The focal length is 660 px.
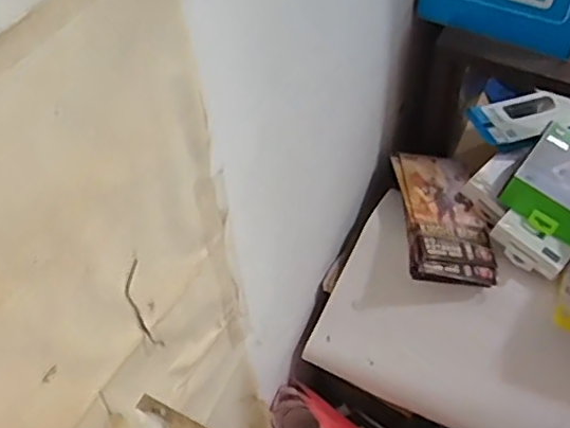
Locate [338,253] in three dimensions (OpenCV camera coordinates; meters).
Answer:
(0.083, 0.061, 1.005)

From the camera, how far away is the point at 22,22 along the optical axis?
0.335 m

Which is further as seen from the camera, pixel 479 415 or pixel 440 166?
pixel 440 166

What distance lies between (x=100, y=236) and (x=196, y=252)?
138 mm

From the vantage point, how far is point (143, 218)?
48.7 centimetres

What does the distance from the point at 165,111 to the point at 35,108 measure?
11.4cm

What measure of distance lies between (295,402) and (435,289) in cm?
27.2

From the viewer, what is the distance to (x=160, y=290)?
539 mm

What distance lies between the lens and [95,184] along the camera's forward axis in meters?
0.426

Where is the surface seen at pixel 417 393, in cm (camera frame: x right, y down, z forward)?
(19.0, 25.7, 93.5)

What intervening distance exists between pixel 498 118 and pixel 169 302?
67.8cm

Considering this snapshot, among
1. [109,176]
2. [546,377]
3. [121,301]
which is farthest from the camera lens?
[546,377]

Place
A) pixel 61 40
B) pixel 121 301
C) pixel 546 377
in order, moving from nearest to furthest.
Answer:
pixel 61 40, pixel 121 301, pixel 546 377

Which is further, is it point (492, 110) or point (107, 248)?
point (492, 110)

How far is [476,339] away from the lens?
35.82 inches

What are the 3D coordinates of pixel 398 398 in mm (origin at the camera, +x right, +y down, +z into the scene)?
(164, 267, 946)

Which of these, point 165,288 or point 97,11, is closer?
point 97,11

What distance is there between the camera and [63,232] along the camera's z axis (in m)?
0.418

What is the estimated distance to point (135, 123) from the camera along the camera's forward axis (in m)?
0.435

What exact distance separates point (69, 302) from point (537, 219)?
669 mm

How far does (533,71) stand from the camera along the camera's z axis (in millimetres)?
841

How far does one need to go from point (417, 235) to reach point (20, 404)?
1.945 ft

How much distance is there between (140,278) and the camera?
51.3 cm
